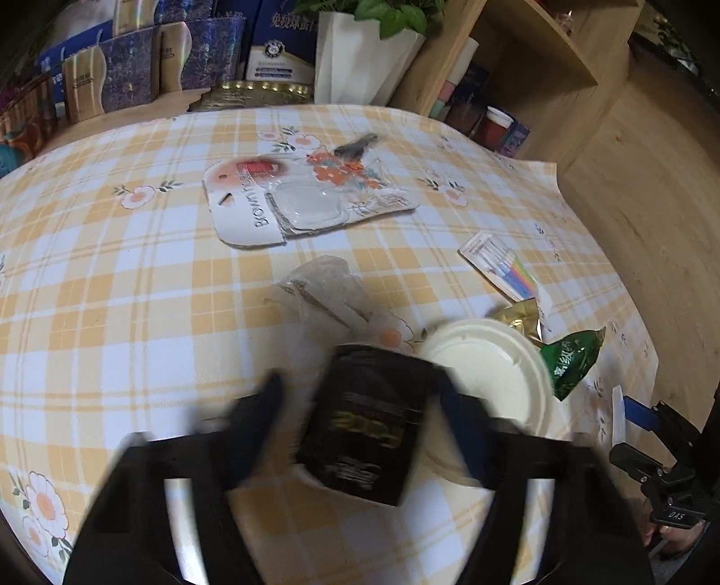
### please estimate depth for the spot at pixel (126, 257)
0.128 metres

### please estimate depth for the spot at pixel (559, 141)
0.482 metres

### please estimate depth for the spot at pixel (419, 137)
0.368 metres

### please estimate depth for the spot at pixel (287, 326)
0.142 metres

